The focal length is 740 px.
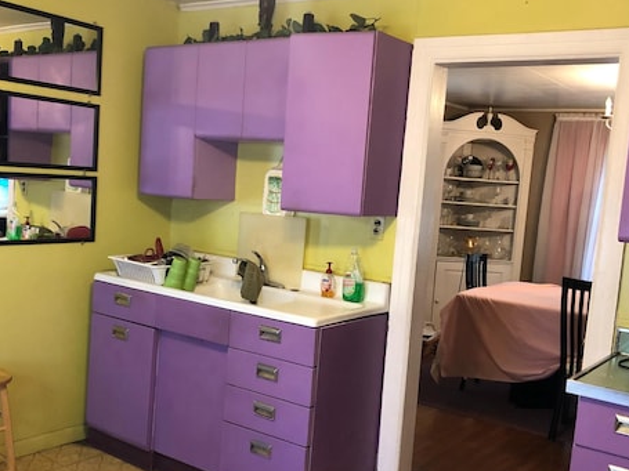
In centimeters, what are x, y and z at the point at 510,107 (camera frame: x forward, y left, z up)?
(735, -191, 125)

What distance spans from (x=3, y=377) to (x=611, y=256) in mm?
2497

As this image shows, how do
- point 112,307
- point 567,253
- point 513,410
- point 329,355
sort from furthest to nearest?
point 567,253, point 513,410, point 112,307, point 329,355

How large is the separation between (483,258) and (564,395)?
7.29ft

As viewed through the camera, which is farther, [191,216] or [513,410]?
[513,410]

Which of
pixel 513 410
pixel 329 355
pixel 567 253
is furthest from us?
pixel 567 253

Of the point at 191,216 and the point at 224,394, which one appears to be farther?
the point at 191,216

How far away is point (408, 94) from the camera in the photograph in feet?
10.7

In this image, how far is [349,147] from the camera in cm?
307

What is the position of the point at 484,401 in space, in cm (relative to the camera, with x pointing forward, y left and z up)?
(520, -119, -117)

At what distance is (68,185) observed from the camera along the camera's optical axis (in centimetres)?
359

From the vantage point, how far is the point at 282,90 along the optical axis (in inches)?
132

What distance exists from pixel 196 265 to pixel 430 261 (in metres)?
1.10

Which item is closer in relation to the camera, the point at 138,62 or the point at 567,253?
the point at 138,62

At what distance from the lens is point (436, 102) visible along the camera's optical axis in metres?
3.27

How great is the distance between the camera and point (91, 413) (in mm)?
3691

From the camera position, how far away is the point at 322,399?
9.76 ft

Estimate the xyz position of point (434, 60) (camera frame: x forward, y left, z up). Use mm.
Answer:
(3210, -512, 748)

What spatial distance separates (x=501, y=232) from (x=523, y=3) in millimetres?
4522

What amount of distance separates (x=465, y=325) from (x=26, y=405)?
2924 millimetres

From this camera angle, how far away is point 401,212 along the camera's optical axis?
3.30 m

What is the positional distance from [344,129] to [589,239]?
15.2ft

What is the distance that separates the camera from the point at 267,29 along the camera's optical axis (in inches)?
138
